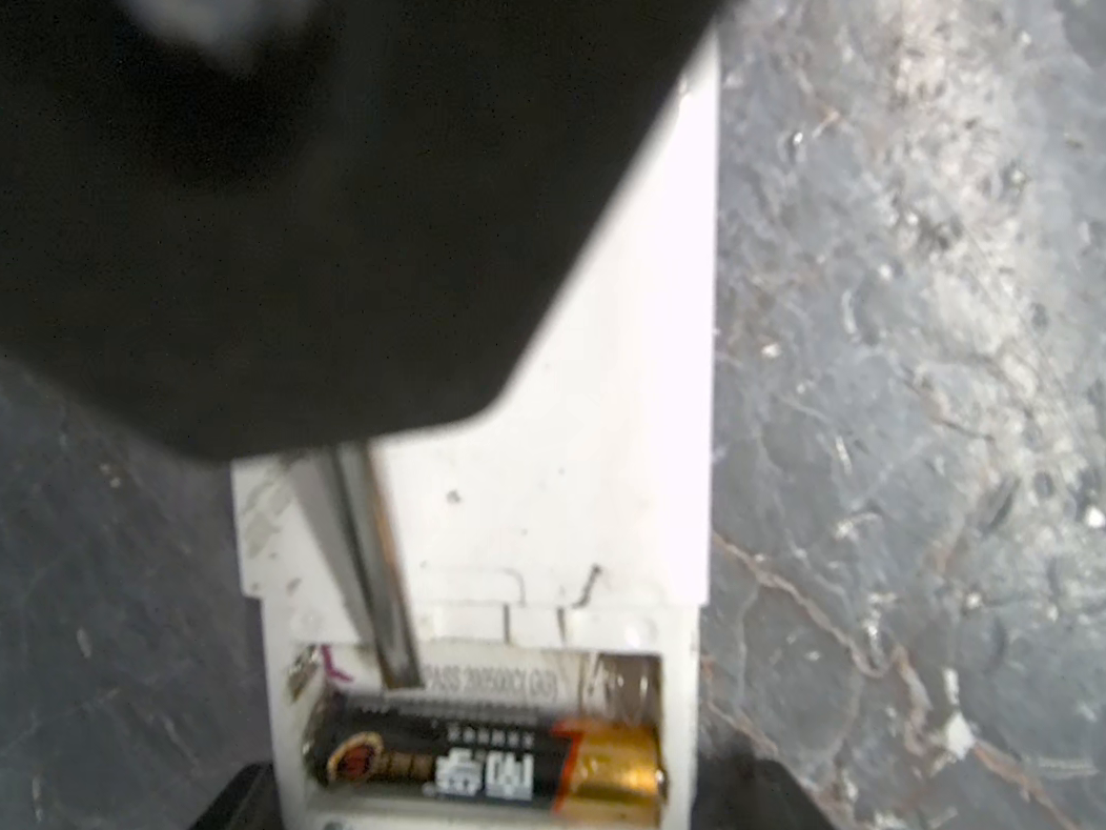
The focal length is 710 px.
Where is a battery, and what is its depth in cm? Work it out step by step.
Location: (573, 767)
Endpoints: (312, 732), (664, 781)
Size in the image = √((664 − 312)² + (781 − 732)²) = 355 px
True size ≈ 4.4 cm
Distance = focal length × true size ÷ size in the image = 710 × 4.4 ÷ 355 = 8.8 cm
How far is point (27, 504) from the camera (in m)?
0.102
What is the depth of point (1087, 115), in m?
0.084
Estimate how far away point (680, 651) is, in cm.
8.4
